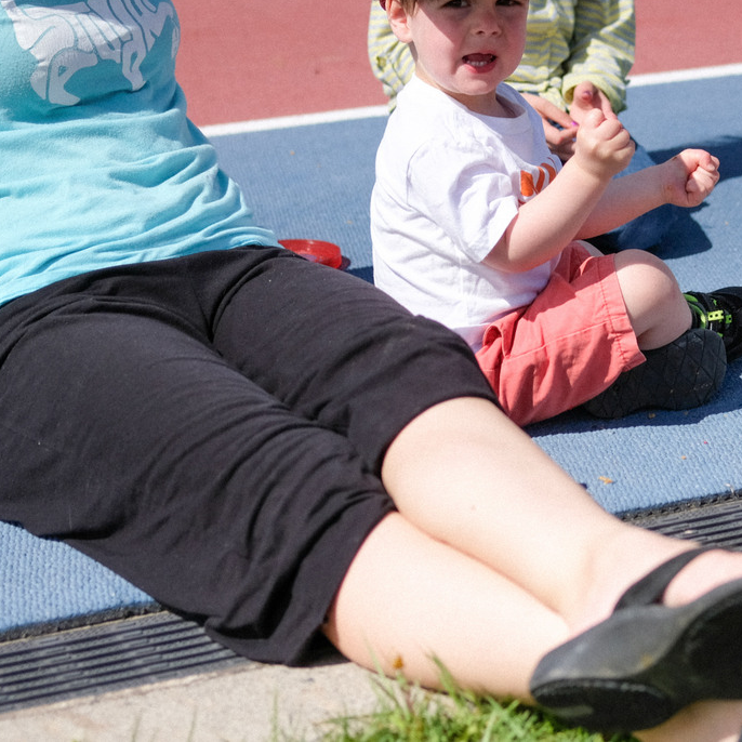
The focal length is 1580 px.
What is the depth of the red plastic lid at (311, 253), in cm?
410.5
